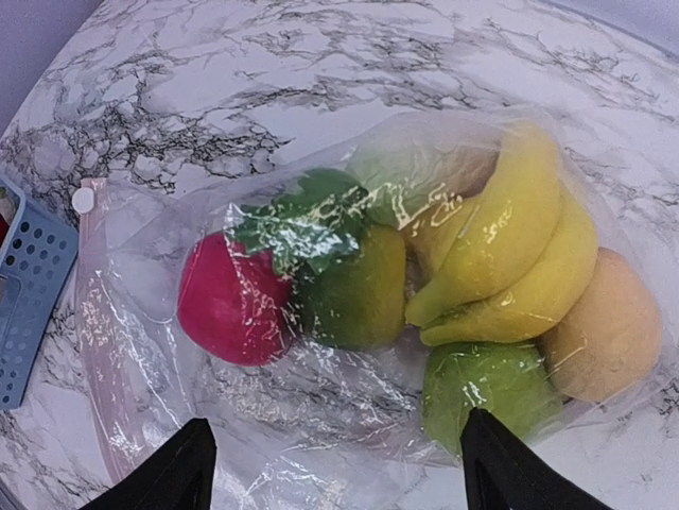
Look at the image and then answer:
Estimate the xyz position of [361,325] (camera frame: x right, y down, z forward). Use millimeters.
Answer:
(14, 34, 169)

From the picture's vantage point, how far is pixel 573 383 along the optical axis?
13.8 centimetres

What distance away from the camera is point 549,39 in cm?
28.0

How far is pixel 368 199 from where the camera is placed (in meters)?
0.159

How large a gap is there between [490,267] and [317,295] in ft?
0.253

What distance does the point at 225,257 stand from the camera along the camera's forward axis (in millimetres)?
169

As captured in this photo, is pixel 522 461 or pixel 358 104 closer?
pixel 522 461

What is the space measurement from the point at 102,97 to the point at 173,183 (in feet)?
0.665

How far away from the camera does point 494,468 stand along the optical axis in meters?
0.072

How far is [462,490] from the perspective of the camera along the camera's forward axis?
0.599 ft

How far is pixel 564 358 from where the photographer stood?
0.138 metres

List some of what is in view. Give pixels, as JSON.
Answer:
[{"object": "zip-top bag", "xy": [138, 319]}]

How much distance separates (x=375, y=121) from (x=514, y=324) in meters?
0.194

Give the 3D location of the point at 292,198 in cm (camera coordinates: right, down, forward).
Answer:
(-1.6, -2.3, 15.1)

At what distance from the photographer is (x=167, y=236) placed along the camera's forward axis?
0.884 ft

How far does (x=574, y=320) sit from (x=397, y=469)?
0.135m

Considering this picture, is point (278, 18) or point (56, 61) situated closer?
point (278, 18)

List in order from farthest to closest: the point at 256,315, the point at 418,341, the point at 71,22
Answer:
the point at 71,22 → the point at 418,341 → the point at 256,315
